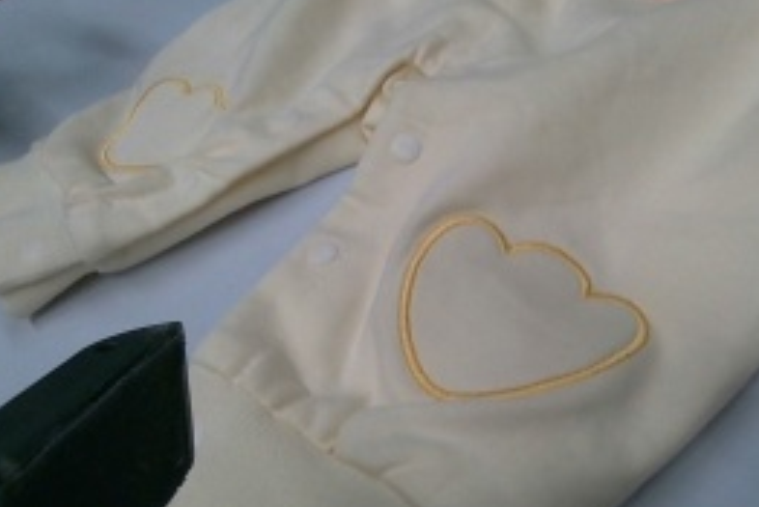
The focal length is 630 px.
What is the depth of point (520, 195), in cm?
17.9
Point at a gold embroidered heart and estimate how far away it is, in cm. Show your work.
Location: (514, 331)
Edges: (401, 307), (638, 307)
Apparent size = 638 - 401 = 237 px
Real size ≈ 5.9 cm
Depth = focal length · real size / apparent size = 630 · 5.9 / 237 = 15.7 cm
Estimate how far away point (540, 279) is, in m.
0.16
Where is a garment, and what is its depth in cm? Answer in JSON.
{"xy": [621, 143], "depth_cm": 18.7}
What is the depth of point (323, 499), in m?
0.13
